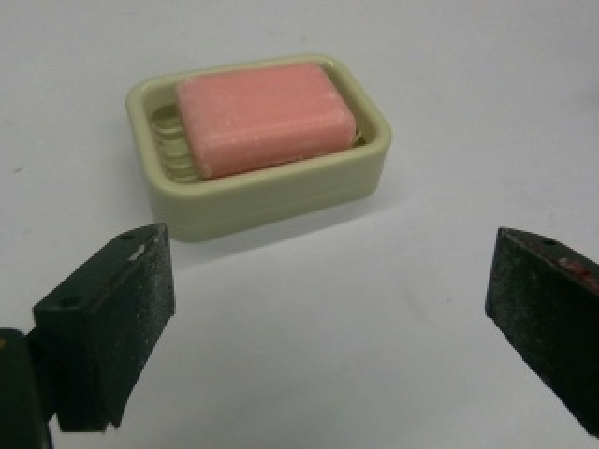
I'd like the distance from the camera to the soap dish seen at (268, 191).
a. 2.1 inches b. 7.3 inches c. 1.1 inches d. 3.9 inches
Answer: b
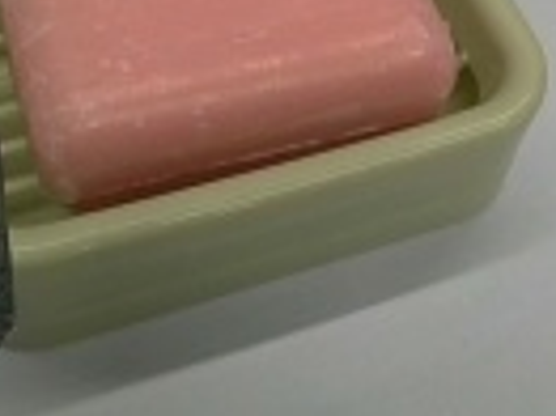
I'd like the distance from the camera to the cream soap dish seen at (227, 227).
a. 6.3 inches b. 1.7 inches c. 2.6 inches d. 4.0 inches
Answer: a
